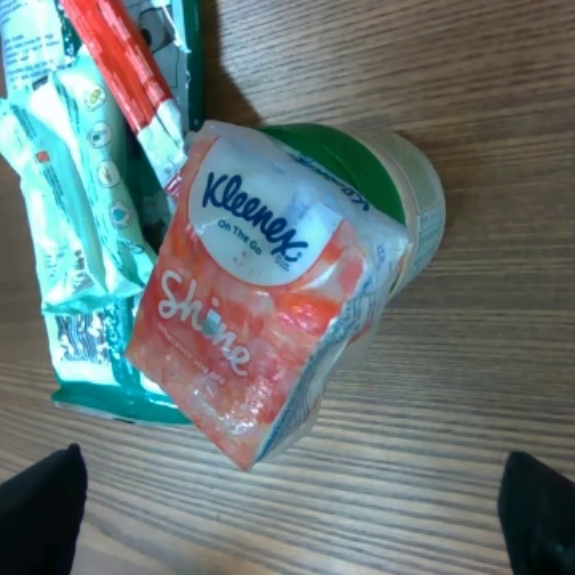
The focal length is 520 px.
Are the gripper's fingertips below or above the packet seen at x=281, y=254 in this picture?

below

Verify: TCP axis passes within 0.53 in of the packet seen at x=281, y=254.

no

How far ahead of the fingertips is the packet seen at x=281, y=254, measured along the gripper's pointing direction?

3.2 cm

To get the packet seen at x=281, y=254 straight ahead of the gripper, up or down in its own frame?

up

